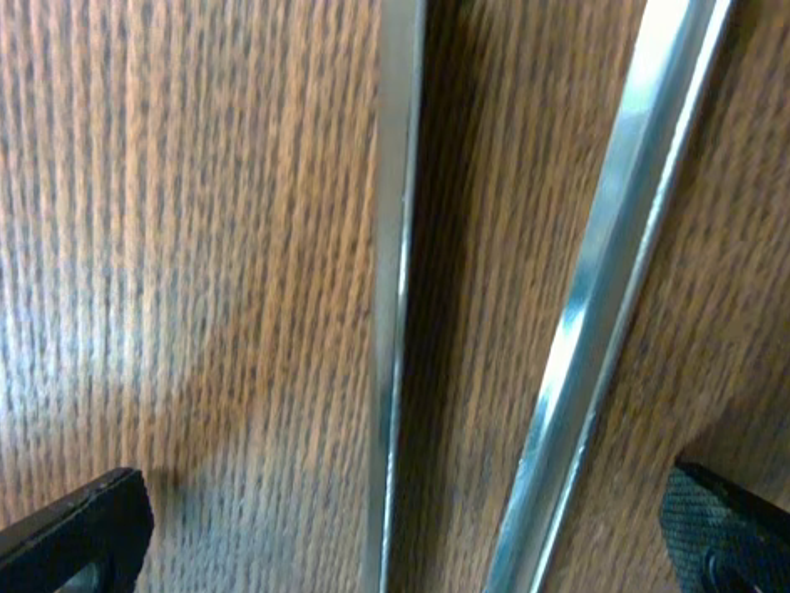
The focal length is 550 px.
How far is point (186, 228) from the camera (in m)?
0.083
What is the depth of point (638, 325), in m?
0.085
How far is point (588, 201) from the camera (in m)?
0.079
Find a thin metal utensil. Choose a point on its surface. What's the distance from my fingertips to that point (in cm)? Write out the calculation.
Where the fingertips would meet: pixel (404, 495), depth ≈ 9.5 cm
Thin metal utensil: pixel (682, 25), depth ≈ 7.0 cm
Ahead = object depth - fingertip depth = 7.0 - 9.5 = -2.5 cm
Right of the fingertips ≈ 3.6 cm
Down from the fingertips ≈ -7.0 cm
Straight-line distance = √(ahead² + right² + down²) = √((-2.5)² + 3.6² + (-7.0)²) = 8.3 cm
